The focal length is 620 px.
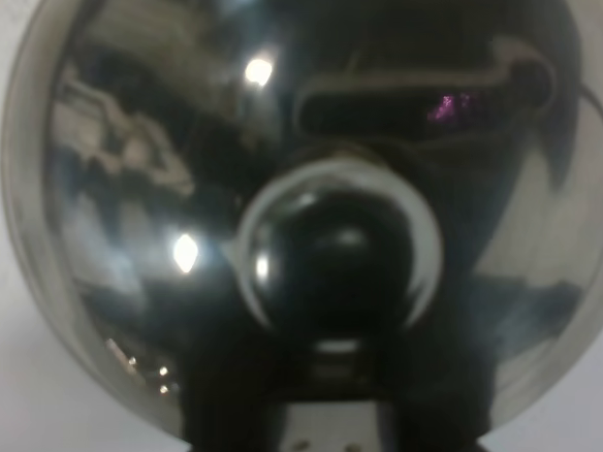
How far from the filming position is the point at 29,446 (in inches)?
8.80

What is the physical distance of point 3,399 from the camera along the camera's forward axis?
20.7 centimetres

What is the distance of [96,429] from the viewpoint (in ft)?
0.779

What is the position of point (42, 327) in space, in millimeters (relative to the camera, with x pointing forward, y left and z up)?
(200, 83, -33)

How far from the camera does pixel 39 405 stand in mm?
216

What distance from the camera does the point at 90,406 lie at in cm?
22.9

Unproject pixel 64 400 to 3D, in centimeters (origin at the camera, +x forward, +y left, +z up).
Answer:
(22.2, 8.4, -6.2)

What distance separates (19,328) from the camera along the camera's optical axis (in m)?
0.196

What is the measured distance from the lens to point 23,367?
0.672 feet

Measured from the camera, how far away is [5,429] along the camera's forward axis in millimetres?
214

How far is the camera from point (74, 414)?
0.227 m

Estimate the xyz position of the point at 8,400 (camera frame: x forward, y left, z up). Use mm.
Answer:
(209, 98, -58)
